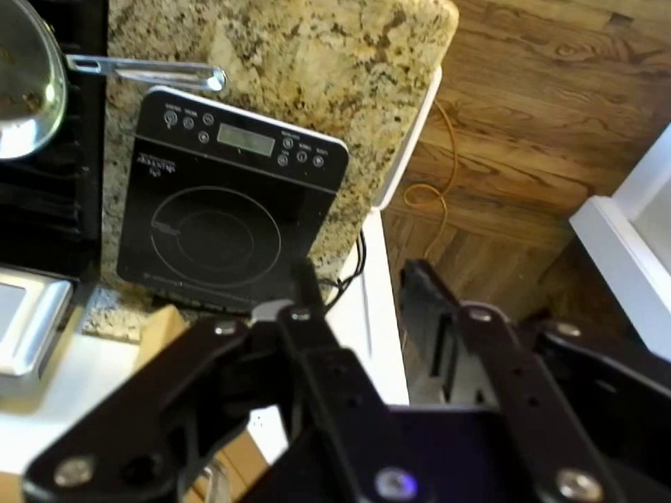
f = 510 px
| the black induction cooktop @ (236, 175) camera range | 73 centimeters |
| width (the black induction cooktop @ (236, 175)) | 29 centimeters |
